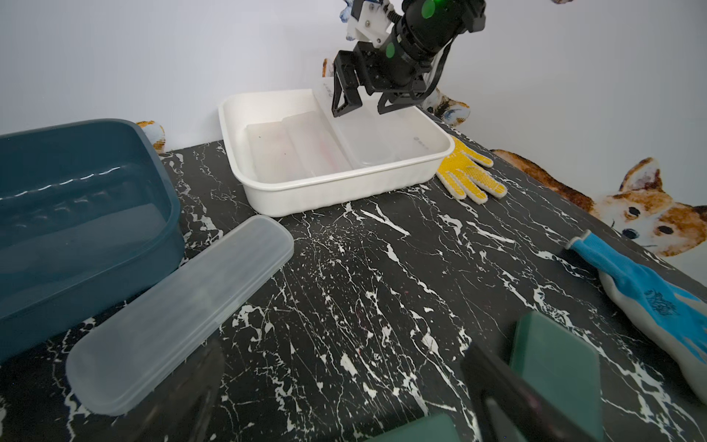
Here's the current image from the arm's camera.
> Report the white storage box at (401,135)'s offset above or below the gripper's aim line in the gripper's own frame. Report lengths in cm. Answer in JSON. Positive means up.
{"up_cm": 0.7}
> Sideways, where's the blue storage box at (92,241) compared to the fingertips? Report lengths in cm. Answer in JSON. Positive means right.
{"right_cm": -29.8}
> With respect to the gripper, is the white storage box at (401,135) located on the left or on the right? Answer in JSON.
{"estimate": "right"}
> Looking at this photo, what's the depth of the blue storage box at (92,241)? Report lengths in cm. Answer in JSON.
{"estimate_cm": 29.0}
